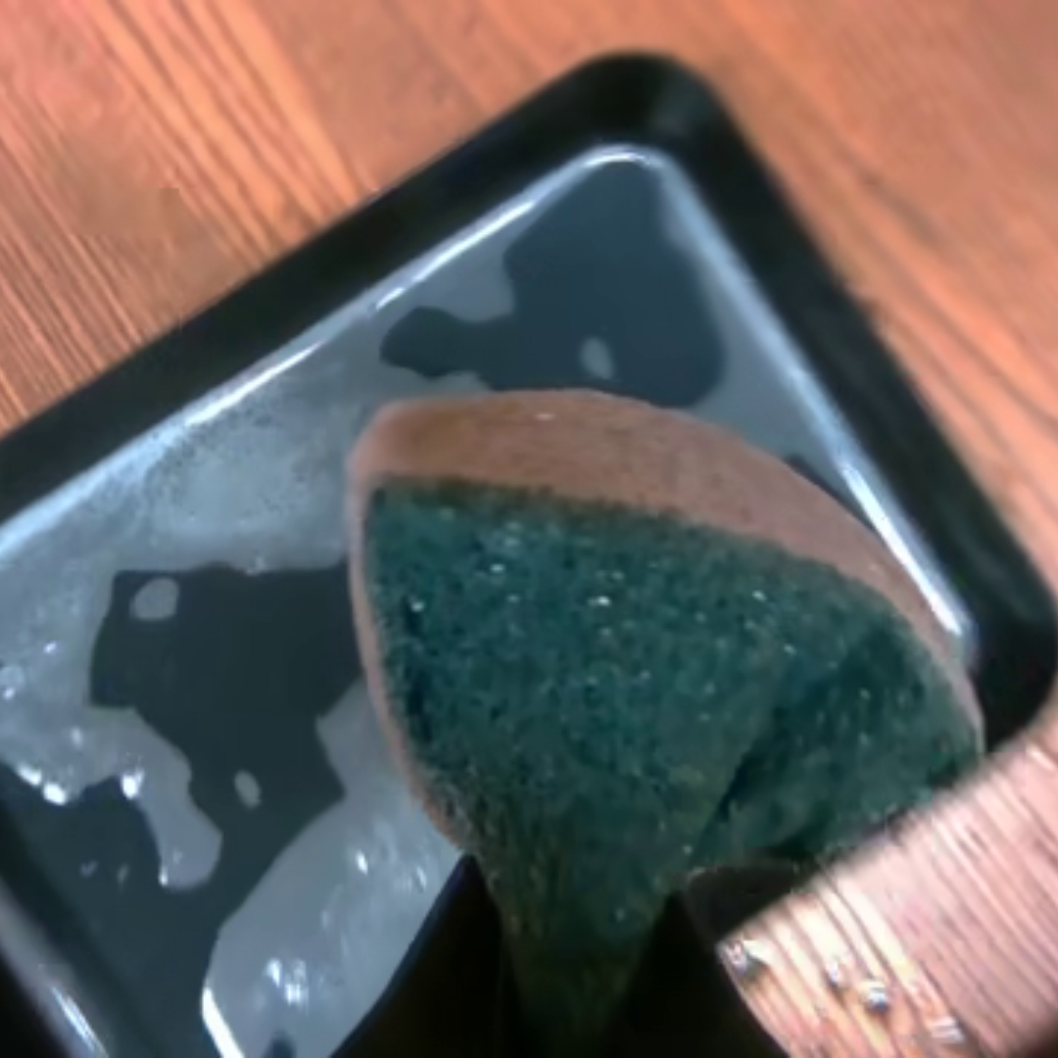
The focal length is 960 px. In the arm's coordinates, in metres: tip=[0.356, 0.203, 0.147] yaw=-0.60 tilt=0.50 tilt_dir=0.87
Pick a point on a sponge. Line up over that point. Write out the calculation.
Sponge: at (627, 662)
Going straight down, the gripper lands at: (520, 682)
Error right in the picture: about 0.005 m
Error up in the picture: about 0.023 m
Picture right, in the arm's axes = (cos(yaw), sin(yaw)) = (cos(-0.60), sin(-0.60)) = (0.825, -0.565)
Picture up, in the arm's axes = (-sin(yaw), cos(yaw)) = (0.565, 0.825)
Move = error right * picture right + error up * picture up = 0.005 * (0.825, -0.565) + 0.023 * (0.565, 0.825) = (0.017, 0.016) m
New position = tip + move = (0.356, 0.203) + (0.017, 0.016) = (0.373, 0.219) m
Length of the move = sqrt(0.017^2 + 0.016^2) = 0.023 m
Already lined up (within 0.02 m)? 0.023 >= 0.02, so no
